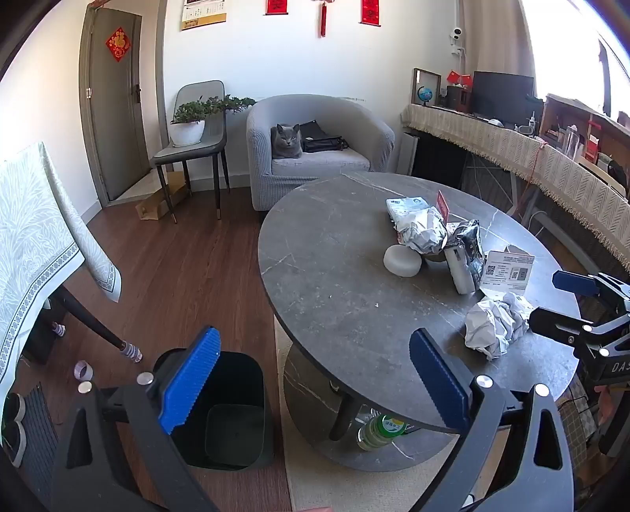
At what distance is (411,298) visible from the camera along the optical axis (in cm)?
20.4

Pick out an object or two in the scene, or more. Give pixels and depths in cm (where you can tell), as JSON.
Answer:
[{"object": "bottle", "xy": [378, 429], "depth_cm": 29.9}, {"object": "paper ball", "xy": [496, 327], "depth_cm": 14.0}, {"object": "black bin", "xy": [228, 410], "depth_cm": 53.6}, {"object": "cat", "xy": [288, 142], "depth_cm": 96.6}, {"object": "cloth-covered table", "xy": [36, 244]}, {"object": "long sideboard", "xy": [512, 150]}]

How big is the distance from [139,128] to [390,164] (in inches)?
102.22

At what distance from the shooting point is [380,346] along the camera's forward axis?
0.166 m

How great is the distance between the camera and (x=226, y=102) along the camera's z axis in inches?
45.10

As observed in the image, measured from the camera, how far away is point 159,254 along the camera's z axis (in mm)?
1064

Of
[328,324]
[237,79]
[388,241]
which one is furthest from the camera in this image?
[237,79]

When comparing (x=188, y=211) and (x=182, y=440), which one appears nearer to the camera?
(x=182, y=440)

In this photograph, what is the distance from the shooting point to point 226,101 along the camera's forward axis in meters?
1.144

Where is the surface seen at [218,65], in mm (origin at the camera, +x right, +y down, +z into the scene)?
(-620, -1285, 1113)

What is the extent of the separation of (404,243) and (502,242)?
0.210 metres

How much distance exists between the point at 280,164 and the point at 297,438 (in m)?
1.044

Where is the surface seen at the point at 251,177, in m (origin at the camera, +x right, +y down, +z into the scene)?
(-0.292, -0.394, 1.078)

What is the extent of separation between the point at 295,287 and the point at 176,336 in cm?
72.9

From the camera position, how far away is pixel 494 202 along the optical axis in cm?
123.6

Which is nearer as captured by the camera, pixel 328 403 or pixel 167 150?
pixel 328 403

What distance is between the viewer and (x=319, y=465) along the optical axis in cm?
44.1

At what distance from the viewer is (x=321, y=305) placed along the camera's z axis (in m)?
0.196
